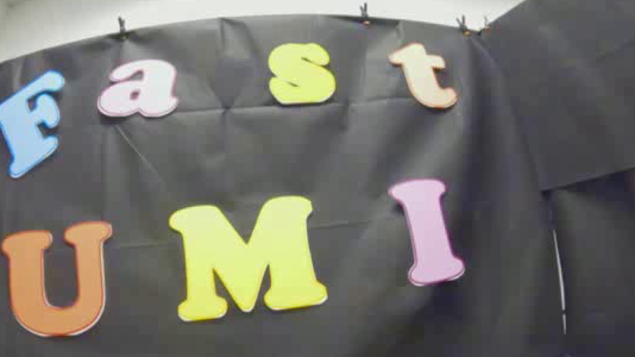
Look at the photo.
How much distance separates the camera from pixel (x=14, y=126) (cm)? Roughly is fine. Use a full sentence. Relative to the camera, pixel (x=14, y=126) sits at a depth of 100 centimetres.
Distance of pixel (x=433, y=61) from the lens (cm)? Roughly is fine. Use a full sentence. Seen from the camera, pixel (x=433, y=61) lies at a depth of 135 centimetres.
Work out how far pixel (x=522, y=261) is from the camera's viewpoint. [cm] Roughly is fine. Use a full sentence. In camera coordinates, pixel (x=522, y=261) has a depth of 99 centimetres.
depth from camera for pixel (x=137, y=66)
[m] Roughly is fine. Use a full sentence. From the lens, pixel (x=137, y=66) is about 1.17 metres away.
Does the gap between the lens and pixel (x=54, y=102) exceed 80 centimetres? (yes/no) Yes
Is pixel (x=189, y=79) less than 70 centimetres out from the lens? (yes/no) No
